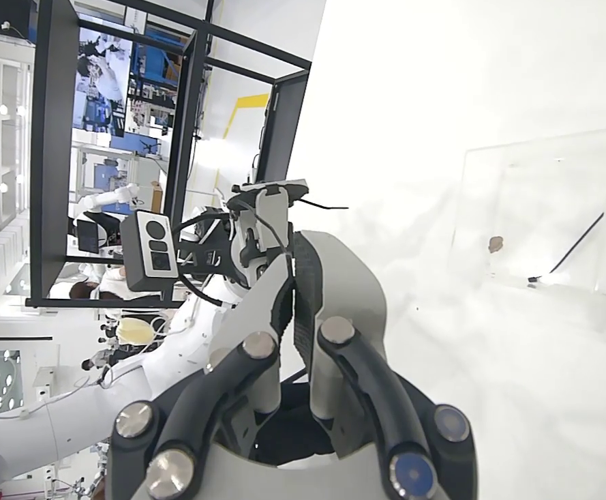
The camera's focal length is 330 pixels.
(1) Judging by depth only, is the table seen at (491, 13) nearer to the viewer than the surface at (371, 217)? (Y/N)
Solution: Y
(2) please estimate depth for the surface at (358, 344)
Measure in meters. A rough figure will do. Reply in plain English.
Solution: The depth of the surface at (358, 344) is 0.08m.
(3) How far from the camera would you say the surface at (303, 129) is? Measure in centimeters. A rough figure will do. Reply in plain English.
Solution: The camera is separated from the surface at (303, 129) by 57cm.
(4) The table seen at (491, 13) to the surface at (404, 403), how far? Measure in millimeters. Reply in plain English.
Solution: From the table seen at (491, 13) to the surface at (404, 403) it is 341mm.
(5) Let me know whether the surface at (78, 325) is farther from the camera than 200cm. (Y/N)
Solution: Y
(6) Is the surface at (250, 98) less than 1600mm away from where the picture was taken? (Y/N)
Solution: N
